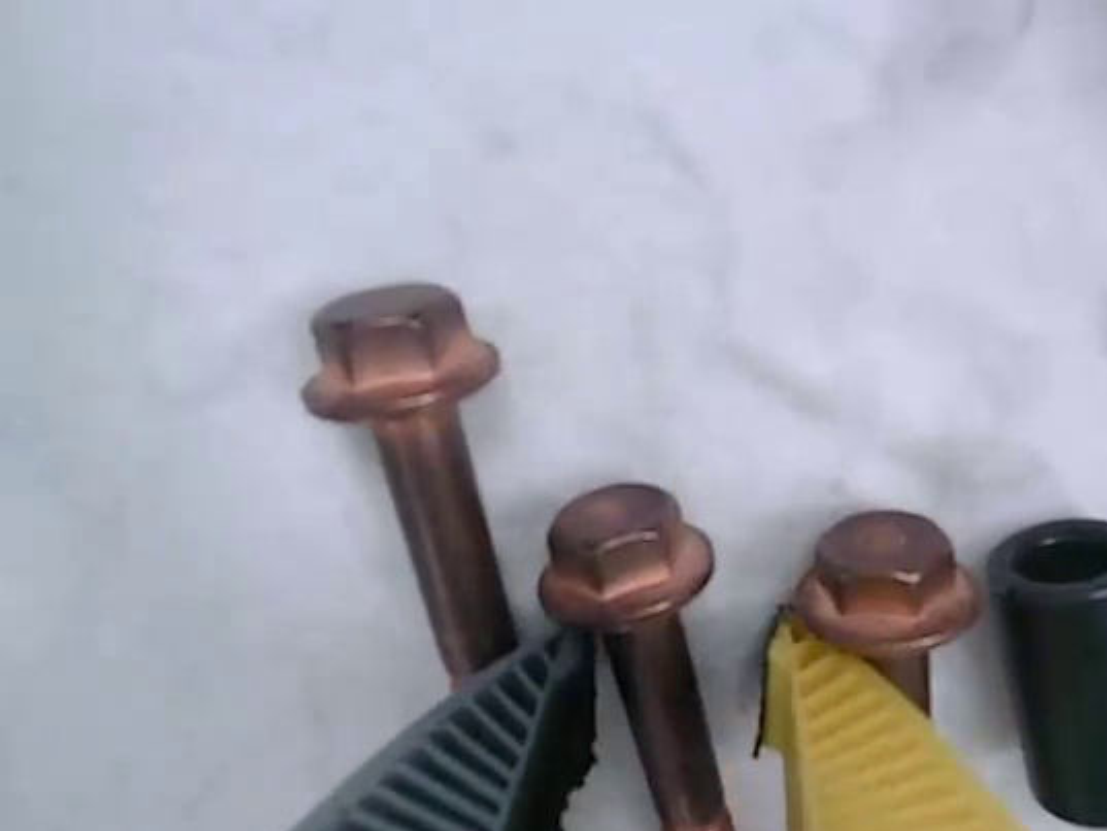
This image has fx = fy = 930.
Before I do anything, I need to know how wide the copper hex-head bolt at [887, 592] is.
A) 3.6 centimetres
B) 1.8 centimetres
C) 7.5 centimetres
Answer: B)
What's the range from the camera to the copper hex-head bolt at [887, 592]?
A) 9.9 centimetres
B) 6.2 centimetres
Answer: A)
